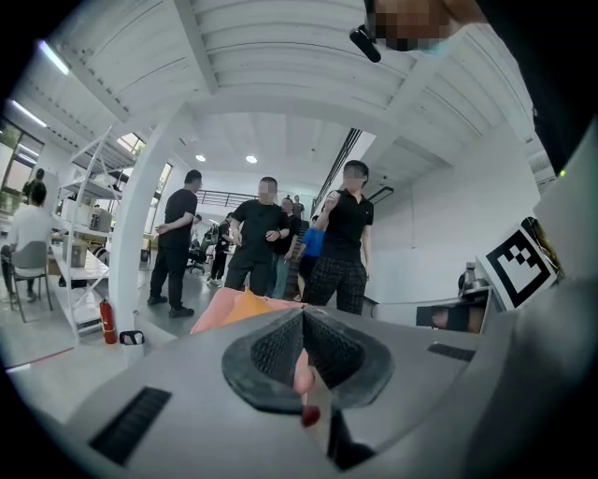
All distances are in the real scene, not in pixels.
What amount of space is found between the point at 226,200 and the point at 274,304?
665.0 cm

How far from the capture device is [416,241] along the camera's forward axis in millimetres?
2025

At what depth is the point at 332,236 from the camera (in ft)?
3.41

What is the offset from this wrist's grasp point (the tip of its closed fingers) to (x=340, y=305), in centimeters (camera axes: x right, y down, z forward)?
(29.5, 46.8, 91.2)

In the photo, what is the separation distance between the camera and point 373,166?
2.12m

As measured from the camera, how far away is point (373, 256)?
3255mm

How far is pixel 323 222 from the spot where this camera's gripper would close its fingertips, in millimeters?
946

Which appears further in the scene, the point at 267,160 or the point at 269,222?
the point at 267,160

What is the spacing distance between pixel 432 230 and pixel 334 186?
83.70 inches

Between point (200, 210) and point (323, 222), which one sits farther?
point (200, 210)

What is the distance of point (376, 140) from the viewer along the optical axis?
4.448 ft

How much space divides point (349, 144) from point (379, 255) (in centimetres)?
252.9

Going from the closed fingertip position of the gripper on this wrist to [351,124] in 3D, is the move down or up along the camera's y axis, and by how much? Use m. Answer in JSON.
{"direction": "up", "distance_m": 1.278}

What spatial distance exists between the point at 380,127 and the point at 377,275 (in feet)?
9.39

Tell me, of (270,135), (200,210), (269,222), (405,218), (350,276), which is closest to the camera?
(350,276)

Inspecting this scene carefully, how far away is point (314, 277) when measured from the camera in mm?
1017

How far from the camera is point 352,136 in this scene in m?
2.33

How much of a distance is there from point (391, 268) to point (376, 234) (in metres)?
1.01

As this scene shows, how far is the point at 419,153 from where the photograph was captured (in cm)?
152.7

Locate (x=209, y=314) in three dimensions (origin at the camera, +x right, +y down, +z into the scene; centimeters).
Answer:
(-53.7, 44.4, 67.9)

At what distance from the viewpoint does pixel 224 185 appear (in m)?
6.14

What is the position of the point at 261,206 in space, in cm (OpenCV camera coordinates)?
(-40.5, -32.5, 135.3)

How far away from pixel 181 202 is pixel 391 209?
11.791 feet

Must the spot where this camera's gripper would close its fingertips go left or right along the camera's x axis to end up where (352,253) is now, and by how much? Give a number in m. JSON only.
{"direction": "right", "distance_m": 0.371}

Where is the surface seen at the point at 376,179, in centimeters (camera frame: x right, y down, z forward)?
(144.9, -116.7, 244.9)

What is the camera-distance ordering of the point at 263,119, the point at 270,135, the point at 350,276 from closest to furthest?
the point at 350,276 → the point at 263,119 → the point at 270,135

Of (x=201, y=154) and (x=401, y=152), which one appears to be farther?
(x=201, y=154)
